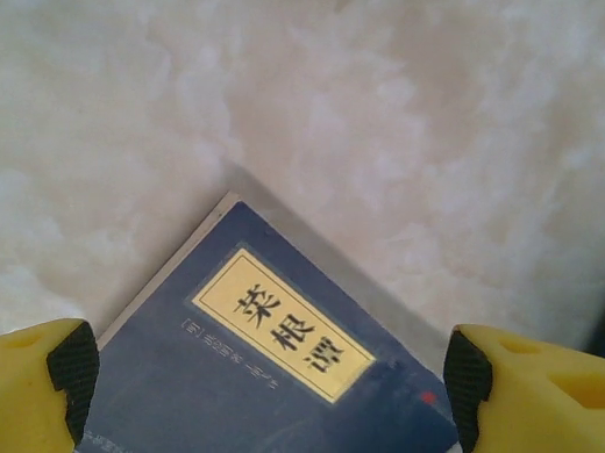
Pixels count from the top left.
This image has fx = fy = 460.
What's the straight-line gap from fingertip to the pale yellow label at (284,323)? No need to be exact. 12 centimeters
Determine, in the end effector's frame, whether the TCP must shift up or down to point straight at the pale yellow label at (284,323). down
